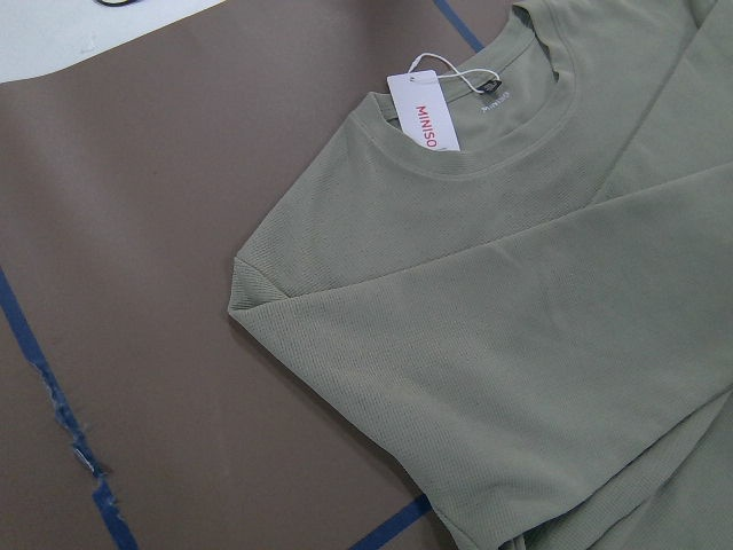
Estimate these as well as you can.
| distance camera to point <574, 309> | 372 mm. |
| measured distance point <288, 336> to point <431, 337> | 95 mm. |
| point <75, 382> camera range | 328 mm. |
